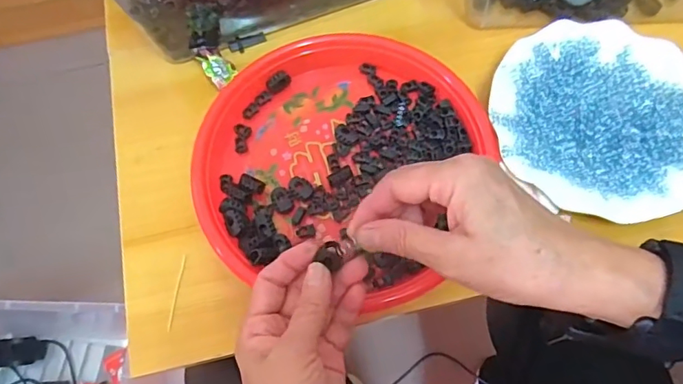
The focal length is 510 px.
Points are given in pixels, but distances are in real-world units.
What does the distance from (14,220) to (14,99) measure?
0.275 metres

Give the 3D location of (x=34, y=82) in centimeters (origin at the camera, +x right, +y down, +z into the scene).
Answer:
(-70.9, -25.2, 118.0)

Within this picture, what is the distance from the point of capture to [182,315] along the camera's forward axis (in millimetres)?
397

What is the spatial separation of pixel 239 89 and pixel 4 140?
3.090 ft

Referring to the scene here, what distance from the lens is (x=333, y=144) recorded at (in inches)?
17.32

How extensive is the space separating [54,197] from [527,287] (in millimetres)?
1191

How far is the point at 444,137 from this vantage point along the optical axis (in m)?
0.429

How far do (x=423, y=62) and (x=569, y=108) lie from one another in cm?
12.9

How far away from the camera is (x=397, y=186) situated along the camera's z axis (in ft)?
0.949

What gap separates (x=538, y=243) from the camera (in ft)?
0.820

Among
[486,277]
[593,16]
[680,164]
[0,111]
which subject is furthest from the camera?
[0,111]

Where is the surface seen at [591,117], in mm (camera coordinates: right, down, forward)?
(207, -62, 422)

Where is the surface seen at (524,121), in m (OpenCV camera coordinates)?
(0.150, -0.058, 0.421)

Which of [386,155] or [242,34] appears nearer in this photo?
[386,155]

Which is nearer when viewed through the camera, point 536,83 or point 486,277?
point 486,277

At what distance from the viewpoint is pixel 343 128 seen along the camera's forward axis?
1.455ft

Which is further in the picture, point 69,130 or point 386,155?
point 69,130

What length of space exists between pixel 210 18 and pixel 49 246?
2.887 ft

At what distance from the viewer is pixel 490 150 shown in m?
0.413

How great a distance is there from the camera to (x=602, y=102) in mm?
431

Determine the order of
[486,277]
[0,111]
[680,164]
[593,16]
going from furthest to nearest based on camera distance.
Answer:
[0,111], [593,16], [680,164], [486,277]

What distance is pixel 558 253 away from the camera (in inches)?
9.80

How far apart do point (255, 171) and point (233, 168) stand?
0.020 m
